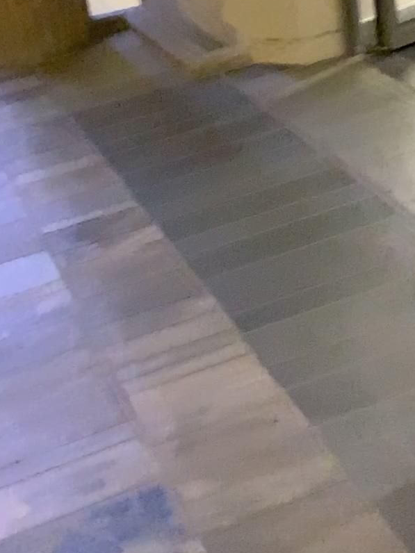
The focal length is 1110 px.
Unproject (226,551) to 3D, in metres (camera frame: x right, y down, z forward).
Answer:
(0.04, 0.48, 2.05)

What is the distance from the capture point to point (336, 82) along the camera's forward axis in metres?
4.07

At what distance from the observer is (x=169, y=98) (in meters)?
4.20

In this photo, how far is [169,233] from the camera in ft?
10.4

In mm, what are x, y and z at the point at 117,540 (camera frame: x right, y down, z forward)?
(-162, 475, 2118)

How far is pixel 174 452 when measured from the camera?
7.58 ft

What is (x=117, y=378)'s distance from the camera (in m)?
2.58

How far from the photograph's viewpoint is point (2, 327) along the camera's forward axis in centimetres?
287

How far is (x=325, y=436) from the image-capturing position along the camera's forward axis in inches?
89.7

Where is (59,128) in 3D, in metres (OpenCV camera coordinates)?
(-0.54, -0.54, 4.07)

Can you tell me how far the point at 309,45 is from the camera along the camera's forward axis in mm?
4279

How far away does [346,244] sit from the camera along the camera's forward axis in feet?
9.70
